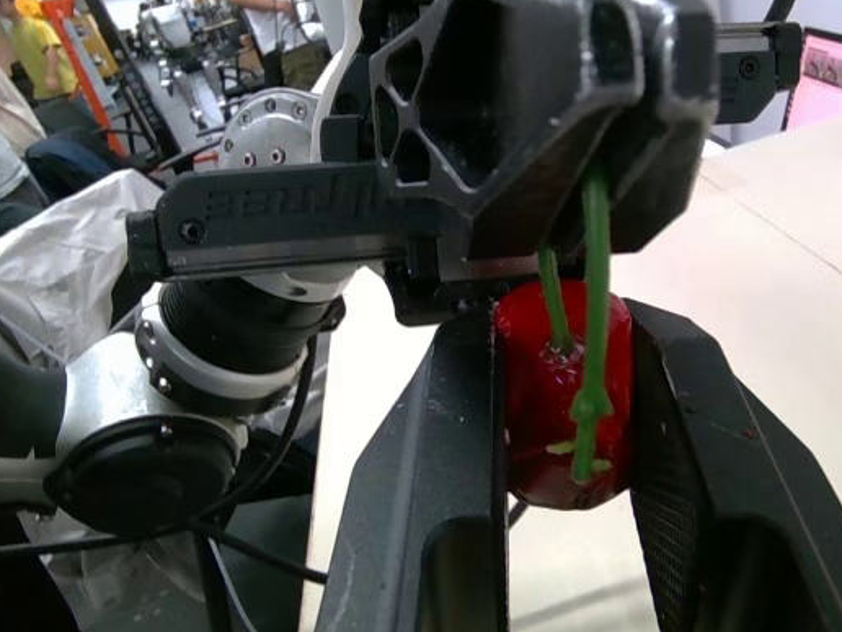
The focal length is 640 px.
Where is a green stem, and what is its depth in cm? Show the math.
Position in the image: (562, 343)
Endpoints: (547, 246), (563, 353)
Size in the image = sqrt((563 - 547)^2 + (353 - 246)^2) = 108 px
Actual size ≈ 1.3 cm
Depth = focal length * actual size / size in the image = 640 * 1.3 / 108 = 7.7 cm
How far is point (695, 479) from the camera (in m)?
0.061
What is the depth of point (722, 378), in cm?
7.0
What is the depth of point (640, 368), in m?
0.078
